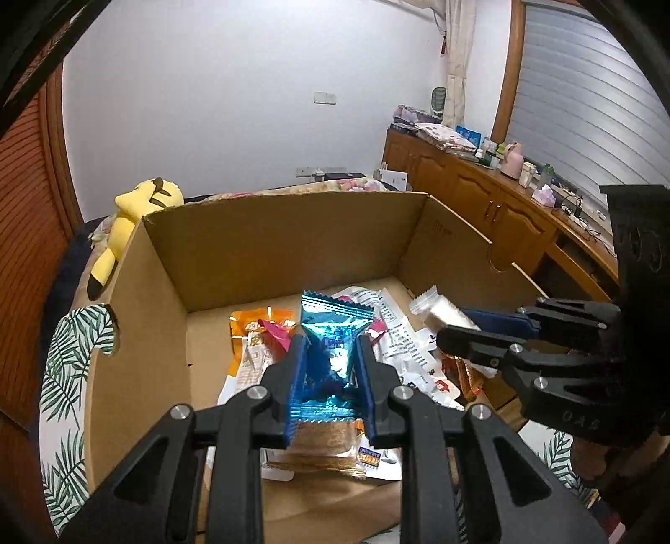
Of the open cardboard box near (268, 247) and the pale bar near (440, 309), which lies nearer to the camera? the pale bar
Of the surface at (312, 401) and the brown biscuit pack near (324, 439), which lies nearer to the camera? the surface at (312, 401)
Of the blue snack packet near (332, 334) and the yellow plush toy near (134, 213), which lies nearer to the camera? the blue snack packet
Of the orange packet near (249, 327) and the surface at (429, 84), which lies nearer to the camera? the orange packet near (249, 327)
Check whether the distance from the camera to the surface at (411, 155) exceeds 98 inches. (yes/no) no
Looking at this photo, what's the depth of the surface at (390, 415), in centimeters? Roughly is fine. about 7 centimeters
